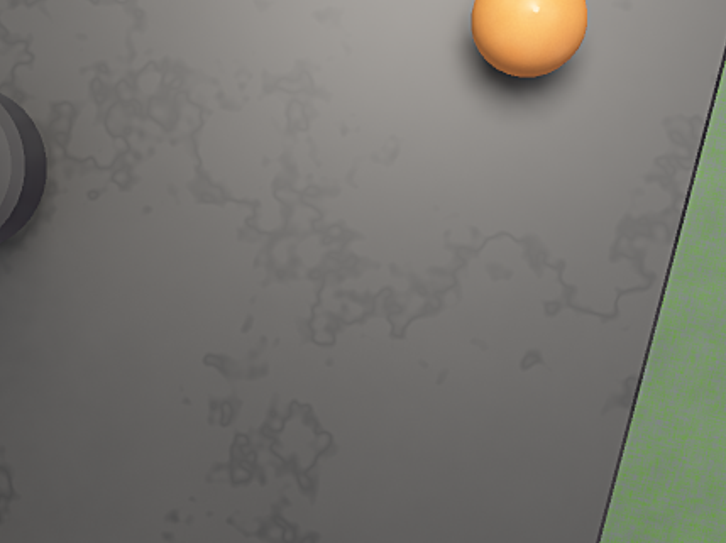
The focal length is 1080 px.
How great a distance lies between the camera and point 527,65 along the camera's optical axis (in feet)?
1.313

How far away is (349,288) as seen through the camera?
439 mm

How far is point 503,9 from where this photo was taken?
1.286 feet

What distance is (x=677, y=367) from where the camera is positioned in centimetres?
134.5

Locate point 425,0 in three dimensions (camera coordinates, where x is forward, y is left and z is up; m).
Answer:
(0.432, -0.025, 0.108)

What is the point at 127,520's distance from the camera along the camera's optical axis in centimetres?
44.7

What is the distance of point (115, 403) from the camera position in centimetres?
44.4

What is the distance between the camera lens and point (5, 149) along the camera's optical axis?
404 mm

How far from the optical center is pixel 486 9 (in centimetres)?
39.7

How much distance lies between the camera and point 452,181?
43.5 cm
